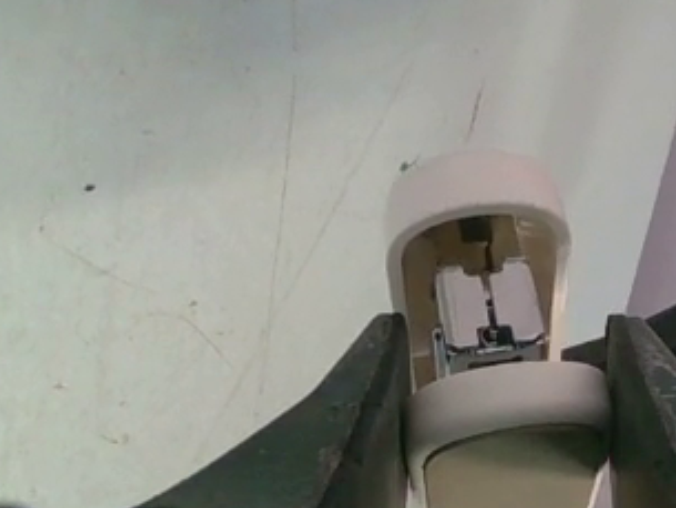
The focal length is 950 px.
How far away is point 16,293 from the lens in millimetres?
212

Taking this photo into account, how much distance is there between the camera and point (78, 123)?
209 mm

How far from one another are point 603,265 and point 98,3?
0.447 metres

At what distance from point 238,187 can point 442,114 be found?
10.6 cm

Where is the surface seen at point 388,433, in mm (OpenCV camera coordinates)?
(6, 21, 112)

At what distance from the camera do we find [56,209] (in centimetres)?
21.2

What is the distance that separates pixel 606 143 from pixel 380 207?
0.229 metres

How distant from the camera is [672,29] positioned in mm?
542

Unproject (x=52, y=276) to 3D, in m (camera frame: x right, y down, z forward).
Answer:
(-0.059, 0.004, 0.218)

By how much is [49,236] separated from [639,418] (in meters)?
0.145

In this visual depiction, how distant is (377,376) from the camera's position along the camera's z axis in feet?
0.383

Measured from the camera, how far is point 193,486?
88mm

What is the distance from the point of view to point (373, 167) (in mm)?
312

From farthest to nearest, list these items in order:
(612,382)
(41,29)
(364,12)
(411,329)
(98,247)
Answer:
(364,12)
(98,247)
(41,29)
(411,329)
(612,382)

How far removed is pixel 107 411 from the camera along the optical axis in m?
0.248

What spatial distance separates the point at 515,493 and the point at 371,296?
0.670 ft

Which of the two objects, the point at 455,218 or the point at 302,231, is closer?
the point at 455,218

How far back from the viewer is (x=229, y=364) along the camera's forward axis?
0.283 m

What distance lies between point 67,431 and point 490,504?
130 mm

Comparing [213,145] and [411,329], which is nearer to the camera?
[411,329]

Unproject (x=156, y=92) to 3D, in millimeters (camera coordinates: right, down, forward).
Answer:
(-39, -36, 224)

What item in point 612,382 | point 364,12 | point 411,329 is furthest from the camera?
point 364,12

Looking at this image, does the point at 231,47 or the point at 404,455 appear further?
the point at 231,47
